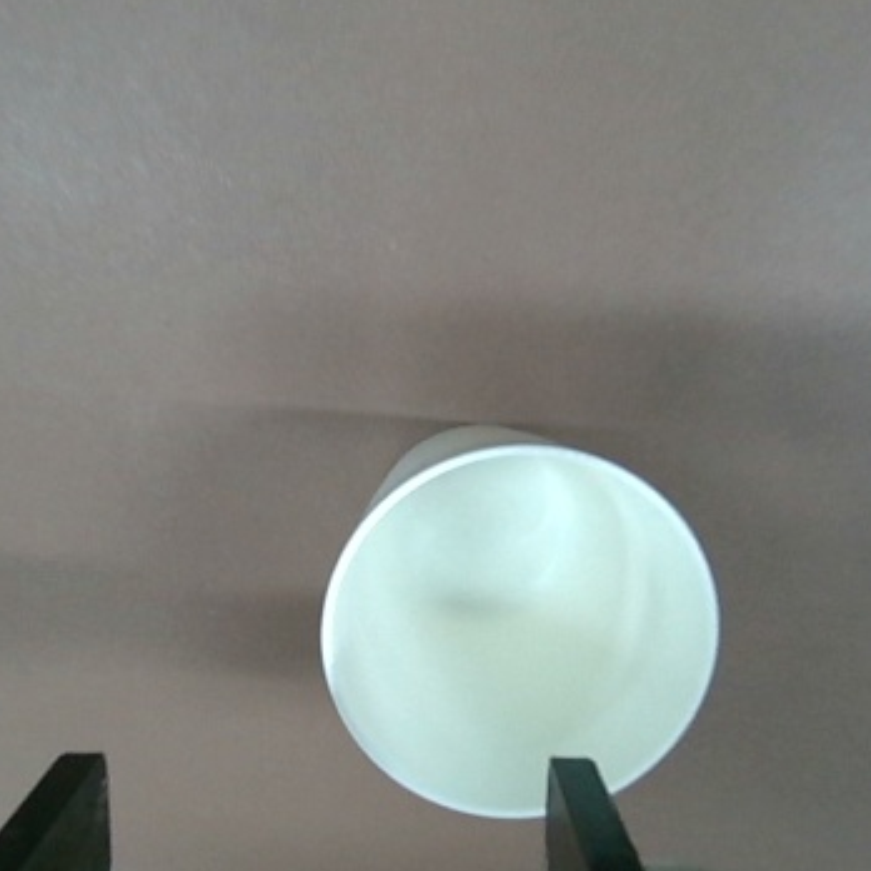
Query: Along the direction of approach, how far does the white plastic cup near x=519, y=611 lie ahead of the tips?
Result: 98 millimeters
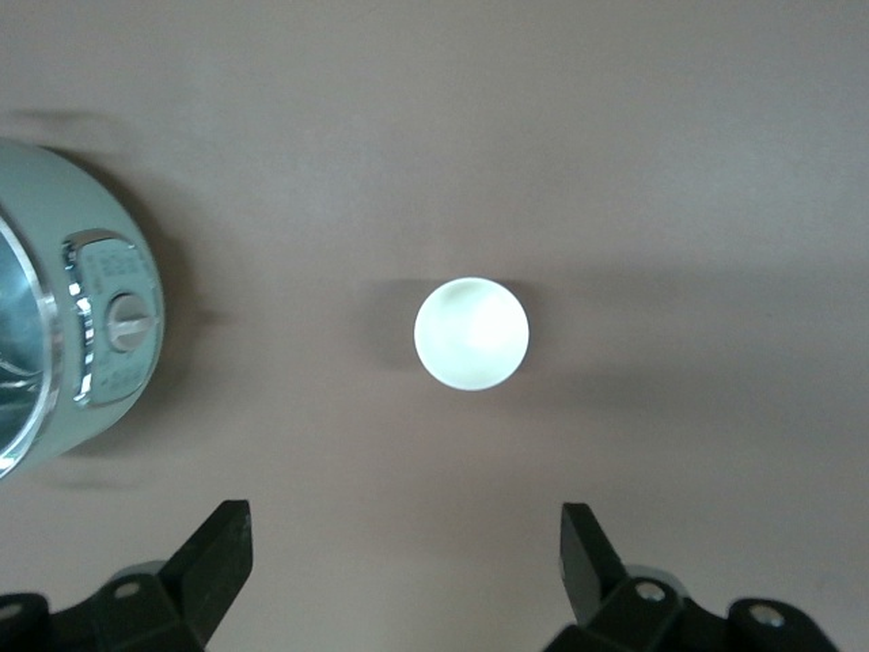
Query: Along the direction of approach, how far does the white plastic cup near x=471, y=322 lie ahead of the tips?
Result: 273 millimeters
